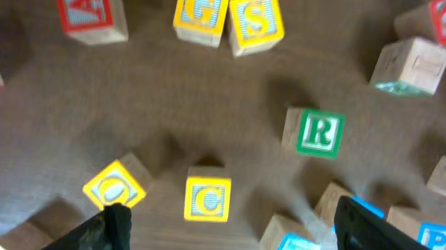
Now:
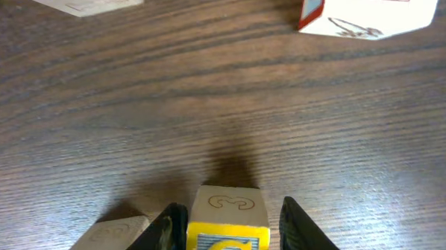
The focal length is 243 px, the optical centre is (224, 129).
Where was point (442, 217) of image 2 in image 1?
out of view
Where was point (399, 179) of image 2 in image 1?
out of view
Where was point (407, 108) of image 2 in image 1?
out of view
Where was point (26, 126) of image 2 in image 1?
out of view
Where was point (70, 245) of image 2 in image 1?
out of view
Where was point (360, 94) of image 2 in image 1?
out of view
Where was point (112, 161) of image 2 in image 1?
out of view
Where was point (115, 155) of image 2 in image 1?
out of view
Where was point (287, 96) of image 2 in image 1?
out of view
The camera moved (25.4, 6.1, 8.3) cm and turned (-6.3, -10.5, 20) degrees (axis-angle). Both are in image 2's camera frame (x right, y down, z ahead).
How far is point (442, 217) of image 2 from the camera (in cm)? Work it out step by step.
Same point in image 1: out of view, so can't triangulate
Depth ≈ 11.2 cm
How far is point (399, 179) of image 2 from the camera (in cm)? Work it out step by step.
Same point in image 1: out of view, so can't triangulate
Depth ≈ 10.9 cm
